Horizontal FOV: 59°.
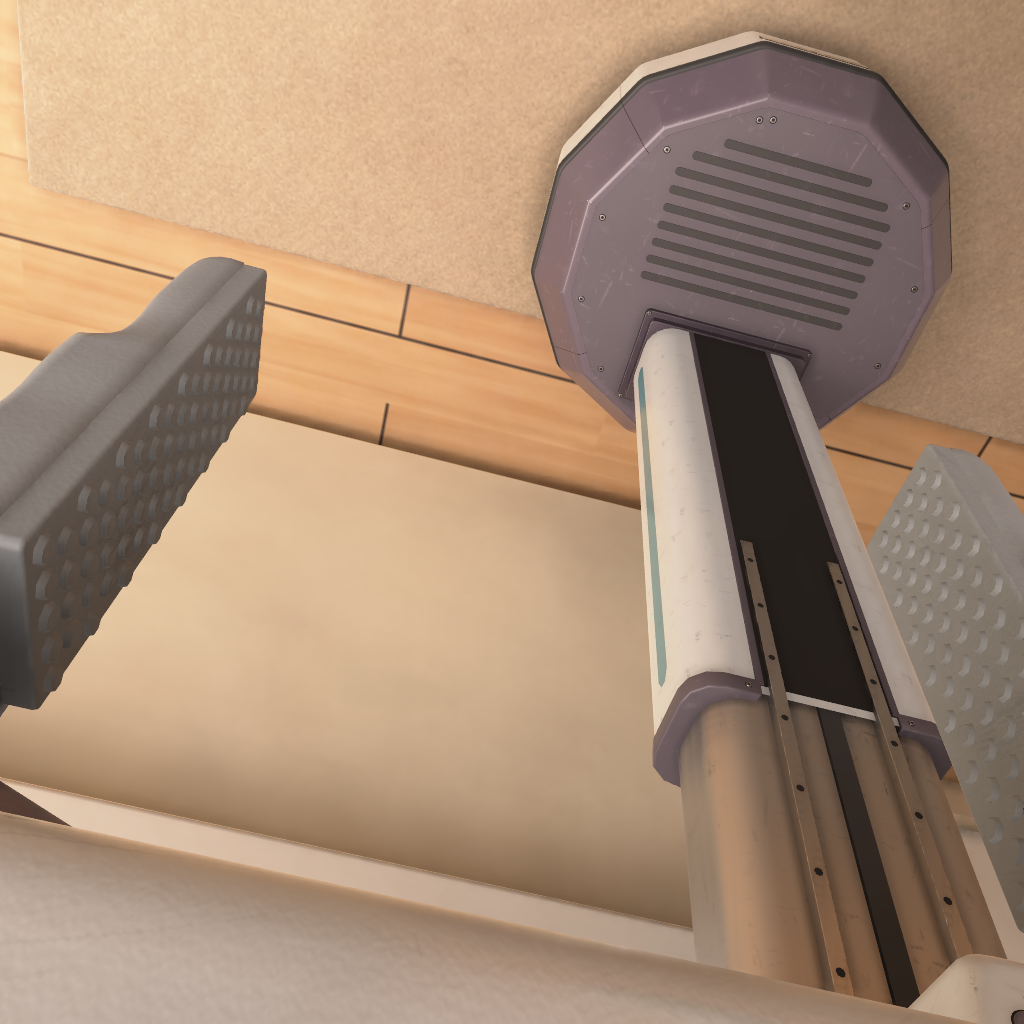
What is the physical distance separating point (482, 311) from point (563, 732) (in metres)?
0.697

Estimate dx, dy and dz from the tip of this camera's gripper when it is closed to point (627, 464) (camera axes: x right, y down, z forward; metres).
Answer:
(0.193, -0.070, 1.469)

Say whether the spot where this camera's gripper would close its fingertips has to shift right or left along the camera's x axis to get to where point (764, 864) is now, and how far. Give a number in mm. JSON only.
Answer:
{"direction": "right", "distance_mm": 137}

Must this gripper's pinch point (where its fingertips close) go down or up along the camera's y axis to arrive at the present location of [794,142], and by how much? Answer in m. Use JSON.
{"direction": "up", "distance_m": 0.415}

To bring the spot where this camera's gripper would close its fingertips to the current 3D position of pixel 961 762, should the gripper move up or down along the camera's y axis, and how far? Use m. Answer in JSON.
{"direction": "down", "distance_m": 0.046}

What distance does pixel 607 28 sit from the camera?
3.969 feet

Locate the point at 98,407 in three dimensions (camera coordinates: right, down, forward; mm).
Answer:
(-44, -11, 96)

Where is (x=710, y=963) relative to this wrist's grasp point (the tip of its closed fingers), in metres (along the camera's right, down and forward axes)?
(0.103, 0.277, 0.382)

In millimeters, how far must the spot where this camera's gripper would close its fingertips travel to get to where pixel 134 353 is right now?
68

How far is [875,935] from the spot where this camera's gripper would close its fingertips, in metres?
0.488

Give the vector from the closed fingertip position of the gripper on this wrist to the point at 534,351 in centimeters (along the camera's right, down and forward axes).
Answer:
(2.5, -25.1, 136.1)

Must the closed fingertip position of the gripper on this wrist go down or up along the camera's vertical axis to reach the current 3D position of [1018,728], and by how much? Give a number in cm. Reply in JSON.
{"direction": "down", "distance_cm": 4.0}

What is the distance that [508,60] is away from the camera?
124.2 cm

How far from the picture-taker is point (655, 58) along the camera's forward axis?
1225 mm

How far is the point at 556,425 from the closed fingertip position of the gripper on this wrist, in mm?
1445

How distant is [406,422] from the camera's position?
1604mm

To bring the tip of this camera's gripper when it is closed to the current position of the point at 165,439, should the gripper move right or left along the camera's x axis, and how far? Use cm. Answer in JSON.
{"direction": "left", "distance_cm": 5.3}

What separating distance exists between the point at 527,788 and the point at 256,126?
3.277 ft

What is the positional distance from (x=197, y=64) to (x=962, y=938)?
1.352 metres

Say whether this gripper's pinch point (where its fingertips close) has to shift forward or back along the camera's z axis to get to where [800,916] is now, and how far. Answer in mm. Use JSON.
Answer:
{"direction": "forward", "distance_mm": 368}
